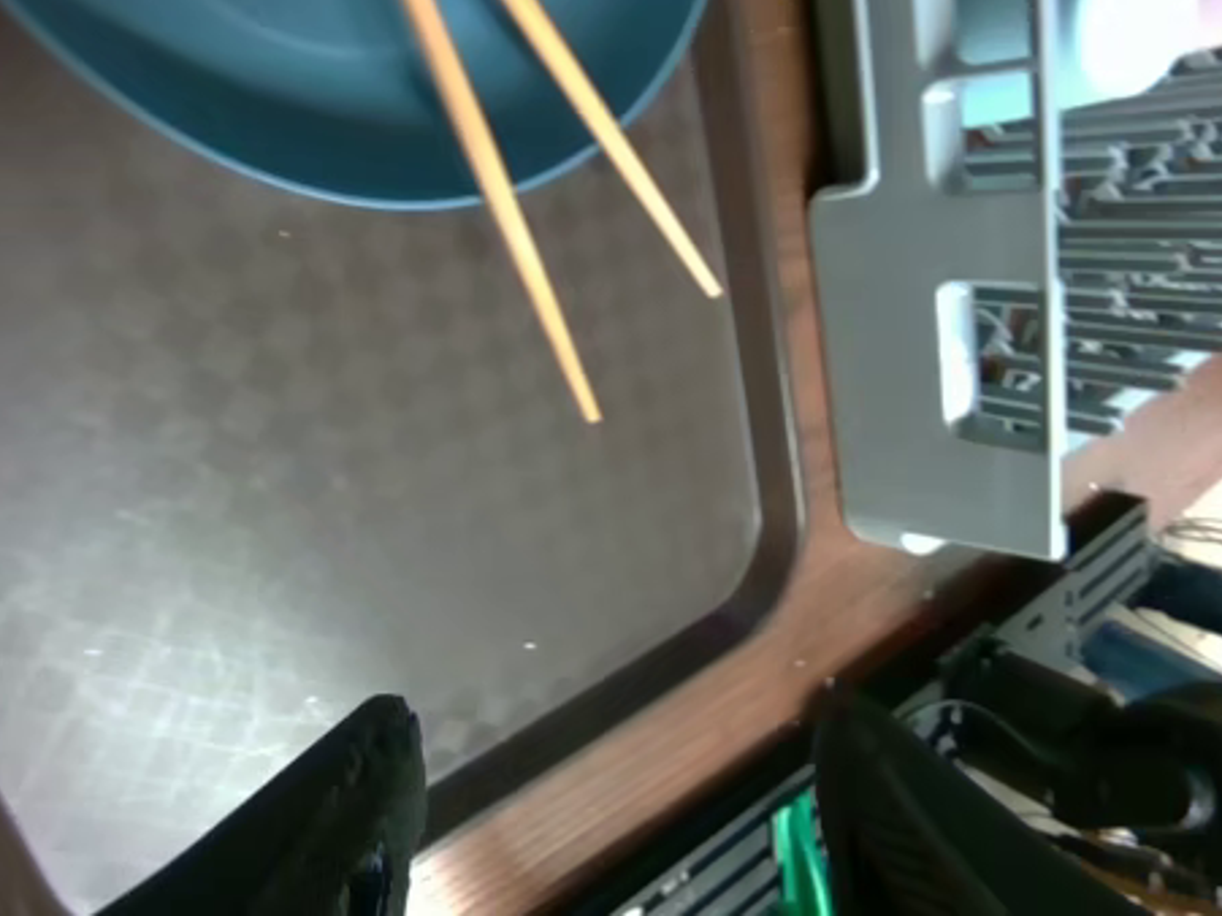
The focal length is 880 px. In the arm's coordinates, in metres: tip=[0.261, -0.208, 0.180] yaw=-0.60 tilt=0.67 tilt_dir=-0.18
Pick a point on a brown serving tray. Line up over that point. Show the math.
Brown serving tray: pixel (185, 486)
Spot straight below the gripper: (213, 438)
Error right in the image ≈ -0.008 m
Error up in the image ≈ -0.011 m
Image right, in the arm's axes = (cos(yaw), sin(yaw)) = (cos(-0.60), sin(-0.60)) = (0.825, -0.565)
Image up, in the arm's axes = (-sin(yaw), cos(yaw)) = (0.565, 0.825)
Move = error right * image right + error up * image up = -0.008 * (0.825, -0.565) + (-0.011) * (0.565, 0.825) = (-0.013, -0.005) m
Target = tip + move = (0.261, -0.208) + (-0.013, -0.005) = (0.248, -0.213) m
Length of the move = sqrt((-0.013)^2 + (-0.005)^2) = 0.014 m
Lined up before the move (within 0.02 m)? 0.014 < 0.02, so yes
